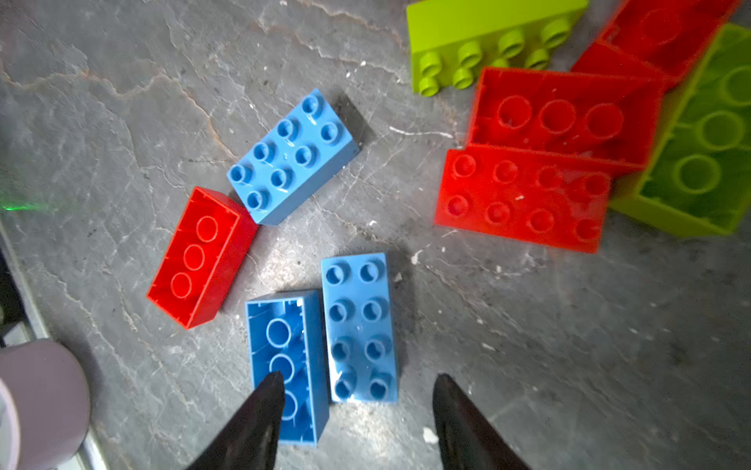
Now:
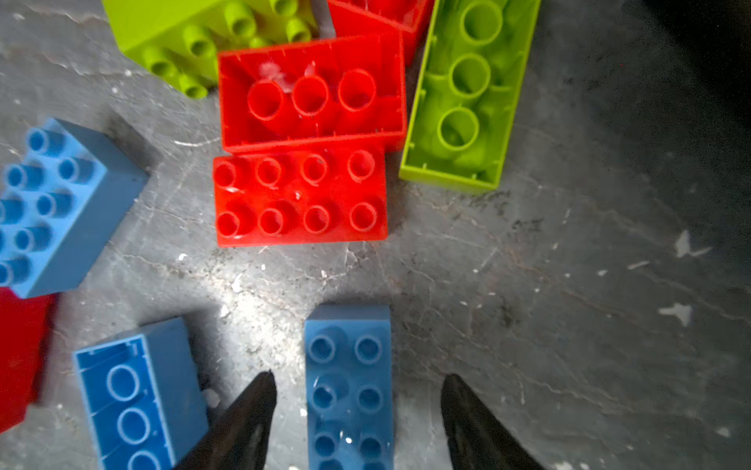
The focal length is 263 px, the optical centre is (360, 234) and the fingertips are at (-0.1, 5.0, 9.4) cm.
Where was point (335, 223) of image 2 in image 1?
[557, 228]
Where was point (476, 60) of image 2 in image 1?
[730, 118]
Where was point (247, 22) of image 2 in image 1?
[518, 46]
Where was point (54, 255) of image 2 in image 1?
[290, 195]
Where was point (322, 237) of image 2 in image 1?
[539, 238]
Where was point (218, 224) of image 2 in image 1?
[447, 204]
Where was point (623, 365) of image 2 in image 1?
out of view
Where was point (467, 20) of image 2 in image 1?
[730, 82]
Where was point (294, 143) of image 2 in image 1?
[537, 153]
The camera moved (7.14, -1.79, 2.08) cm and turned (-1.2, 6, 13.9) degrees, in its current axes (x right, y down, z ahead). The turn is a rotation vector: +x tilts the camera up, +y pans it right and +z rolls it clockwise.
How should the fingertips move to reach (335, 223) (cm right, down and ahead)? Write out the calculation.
Same point in image 1: (557, 228)
Lens distortion: small
Corrected for the turn = (557, 228) rotated by (1.2, -6, -13.9) degrees = (510, 182)
Shift in x = 510 - 335 = 175 px
Pixels from centre = 510 - 360 = 150 px
Depth = (focal length · move right - pixels from centre · move ahead) / shift = (263 · 7.14 - 150 · 2.08) / 175 = (1877.82 - 312) / 175 = 1565.82 / 175 = 8.9 cm
Right of the camera = (x - centre x) · depth / focal length = (335 - 360) · 8.9 / 263 = -0.8 cm
Down from the camera = (y - centre y) · depth / focal length = (223 - 234) · 8.9 / 263 = -0.4 cm
Offset = (right, down, depth) - fingertips = (-0.8, -0.4, 8.9) - (-0.1, 5.0, 9.4) = (-0.7, -5.4, -0.5) cm
Between the fingers? no
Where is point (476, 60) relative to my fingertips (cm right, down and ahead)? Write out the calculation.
Same point in image 1: (730, 118)
Lens distortion: small
Corrected for the turn = (730, 118) rotated by (1.2, -6, -13.9) degrees = (629, 52)
Shift in x = 629 - 476 = 153 px
Pixels from centre = 629 - 360 = 269 px
Depth = (focal length · move right - pixels from centre · move ahead) / shift = (263 · 7.14 - 269 · 2.08) / 153 = (1877.82 - 559.52) / 153 = 1318.3 / 153 = 8.6 cm
Right of the camera ≈ 3.8 cm
Down from the camera ≈ -5.4 cm
Offset = (right, down, depth) - fingertips = (3.8, -5.4, 8.6) - (-0.1, 5.0, 9.4) = (3.9, -10.4, -0.8) cm
Between the fingers? no
